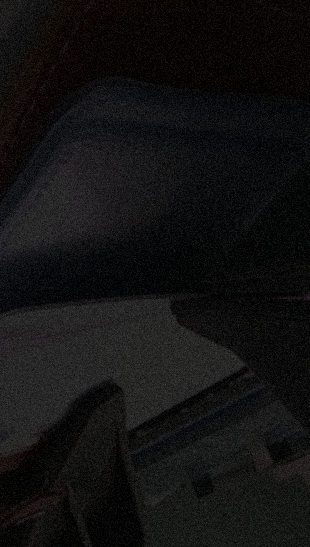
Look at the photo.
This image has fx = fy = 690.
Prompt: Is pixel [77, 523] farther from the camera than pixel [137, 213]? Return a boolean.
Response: True

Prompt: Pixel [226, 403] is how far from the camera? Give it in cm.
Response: 41.3 cm.

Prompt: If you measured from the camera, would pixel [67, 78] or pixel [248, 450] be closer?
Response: Pixel [67, 78].

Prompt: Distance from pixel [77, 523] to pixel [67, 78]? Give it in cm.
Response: 17.4 cm.

